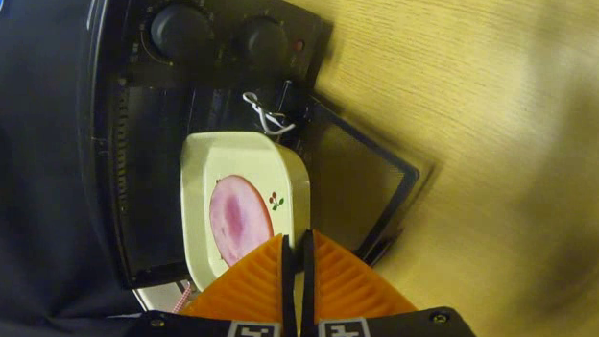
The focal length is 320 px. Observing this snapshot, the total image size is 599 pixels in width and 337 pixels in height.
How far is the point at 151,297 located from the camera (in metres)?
0.408

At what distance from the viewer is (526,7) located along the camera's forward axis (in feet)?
0.423

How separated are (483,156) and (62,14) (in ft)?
1.766

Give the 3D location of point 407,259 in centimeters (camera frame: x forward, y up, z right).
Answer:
(25.4, -9.7, 9.5)

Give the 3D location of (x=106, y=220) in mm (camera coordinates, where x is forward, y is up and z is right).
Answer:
(227, -60, -166)

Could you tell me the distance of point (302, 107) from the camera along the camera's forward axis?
9.60 inches

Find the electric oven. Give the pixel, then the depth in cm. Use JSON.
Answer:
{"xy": [175, 75], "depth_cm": 18.5}

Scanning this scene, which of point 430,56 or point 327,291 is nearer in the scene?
point 327,291

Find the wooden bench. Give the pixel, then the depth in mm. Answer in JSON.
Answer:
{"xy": [539, 75], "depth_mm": 140}

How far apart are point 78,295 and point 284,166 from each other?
2.439 feet

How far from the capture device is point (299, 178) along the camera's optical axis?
0.476ft

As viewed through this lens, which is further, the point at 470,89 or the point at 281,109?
the point at 281,109

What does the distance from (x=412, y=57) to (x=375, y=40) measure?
0.037m

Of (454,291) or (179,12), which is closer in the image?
(179,12)

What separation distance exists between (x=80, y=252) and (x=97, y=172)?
519 mm

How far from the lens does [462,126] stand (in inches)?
7.56

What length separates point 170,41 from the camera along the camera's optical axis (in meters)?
0.158

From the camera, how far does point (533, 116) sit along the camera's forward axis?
0.499 feet

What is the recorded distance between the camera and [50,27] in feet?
0.949

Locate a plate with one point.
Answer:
(242, 190)
